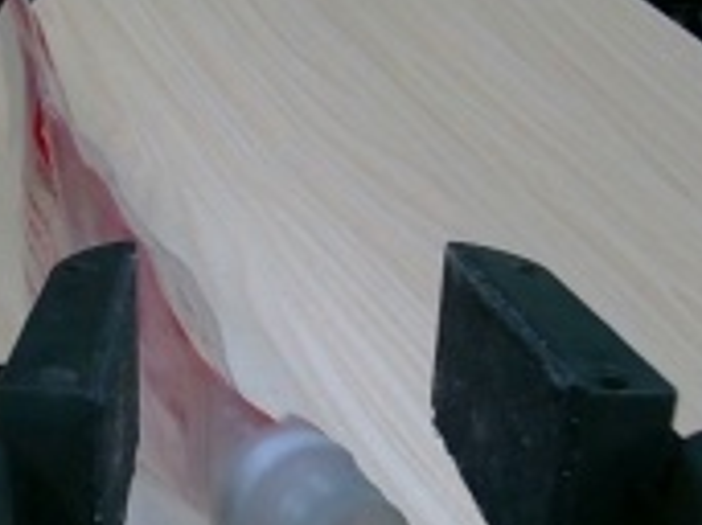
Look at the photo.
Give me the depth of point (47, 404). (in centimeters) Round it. Roughly 7 centimeters
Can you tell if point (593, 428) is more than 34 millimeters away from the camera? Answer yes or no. Yes
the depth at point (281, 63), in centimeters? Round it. Roughly 47 centimeters
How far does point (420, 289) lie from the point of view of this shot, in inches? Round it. Roughly 15 inches
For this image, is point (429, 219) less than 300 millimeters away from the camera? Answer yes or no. No
